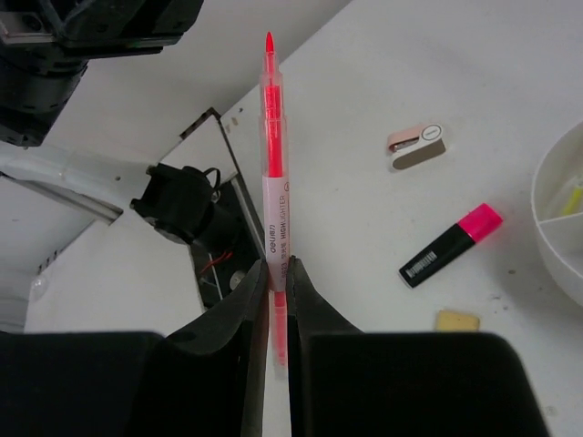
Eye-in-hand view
How far would I have to move to get from pixel (188, 222) to pixel (434, 143) in a straight line? Report lengths in metres. Round it. Format: JSON
Answer: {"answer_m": 0.29}
Tell me if pixel (92, 229) is farther away than pixel (139, 232). Format: JSON
Answer: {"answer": true}
As seen in the photo, which lies farther from the camera: pixel (310, 116) or pixel (434, 143)? Format: JSON
Answer: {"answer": "pixel (310, 116)"}
Of pixel (469, 87) and pixel (269, 31), which is a longer way from the camera? Format: JSON
Answer: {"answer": "pixel (269, 31)"}
What's the depth of pixel (188, 222) in this frame? Report lengths in metres. Round it. Format: JSON
Answer: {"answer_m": 0.42}
